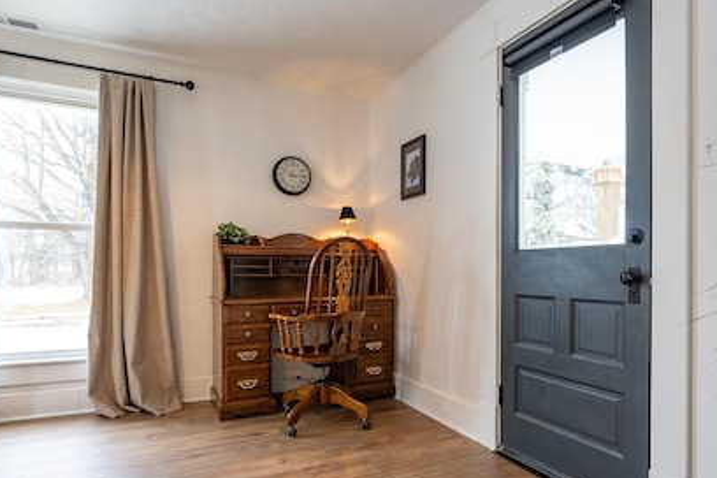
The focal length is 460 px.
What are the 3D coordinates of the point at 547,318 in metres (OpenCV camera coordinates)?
(0.88, 0.37, 2.04)

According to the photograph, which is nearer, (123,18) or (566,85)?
(566,85)

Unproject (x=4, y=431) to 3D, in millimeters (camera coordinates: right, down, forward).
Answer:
(-2044, 1127, 2682)

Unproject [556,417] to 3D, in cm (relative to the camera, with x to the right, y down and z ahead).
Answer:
(90, 81, 196)

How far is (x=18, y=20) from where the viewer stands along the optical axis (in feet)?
9.47

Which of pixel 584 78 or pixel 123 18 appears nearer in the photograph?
pixel 584 78

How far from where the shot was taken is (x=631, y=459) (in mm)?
1605

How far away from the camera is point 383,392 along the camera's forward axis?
3249 millimetres

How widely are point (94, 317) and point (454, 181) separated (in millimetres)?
2426

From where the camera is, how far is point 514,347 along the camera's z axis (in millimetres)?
2238

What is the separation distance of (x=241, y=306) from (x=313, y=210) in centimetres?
112

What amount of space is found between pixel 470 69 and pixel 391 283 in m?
1.58

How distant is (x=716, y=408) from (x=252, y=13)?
2.86m

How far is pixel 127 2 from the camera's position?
2663mm

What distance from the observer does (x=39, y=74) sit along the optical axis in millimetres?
3105

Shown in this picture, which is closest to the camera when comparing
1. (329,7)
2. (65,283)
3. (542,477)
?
(542,477)

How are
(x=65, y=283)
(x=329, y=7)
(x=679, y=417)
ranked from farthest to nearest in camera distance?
(x=65, y=283)
(x=329, y=7)
(x=679, y=417)

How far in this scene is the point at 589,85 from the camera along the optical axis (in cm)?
195

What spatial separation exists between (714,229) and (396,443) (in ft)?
5.78

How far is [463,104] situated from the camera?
271cm

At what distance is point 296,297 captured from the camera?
3.24m

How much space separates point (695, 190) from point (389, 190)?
2.28 metres

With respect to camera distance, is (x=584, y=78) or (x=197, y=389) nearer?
(x=584, y=78)
